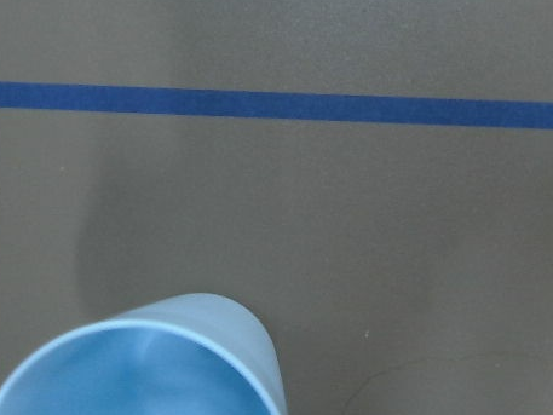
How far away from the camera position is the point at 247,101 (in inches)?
8.34

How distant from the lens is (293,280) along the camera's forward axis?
21.4 cm

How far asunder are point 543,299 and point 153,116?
16.4 centimetres

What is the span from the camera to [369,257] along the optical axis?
0.212 meters

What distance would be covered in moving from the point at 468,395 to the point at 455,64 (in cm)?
12.5

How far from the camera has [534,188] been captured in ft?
0.682

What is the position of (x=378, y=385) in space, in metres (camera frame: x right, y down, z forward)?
(0.038, 0.067, 0.214)

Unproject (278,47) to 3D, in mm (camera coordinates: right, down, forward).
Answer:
(1, -61, 210)

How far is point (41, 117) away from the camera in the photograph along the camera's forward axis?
21.6 cm

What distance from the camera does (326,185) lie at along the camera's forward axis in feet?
0.695

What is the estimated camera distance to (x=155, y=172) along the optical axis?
215 mm

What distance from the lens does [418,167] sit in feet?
0.688

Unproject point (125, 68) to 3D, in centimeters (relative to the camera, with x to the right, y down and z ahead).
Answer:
(-5.8, -5.4, 21.4)

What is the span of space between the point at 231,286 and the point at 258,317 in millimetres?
16

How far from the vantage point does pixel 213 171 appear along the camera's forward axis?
0.701 ft

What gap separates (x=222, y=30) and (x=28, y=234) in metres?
0.108

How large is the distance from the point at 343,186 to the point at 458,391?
88 mm

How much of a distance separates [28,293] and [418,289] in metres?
0.149
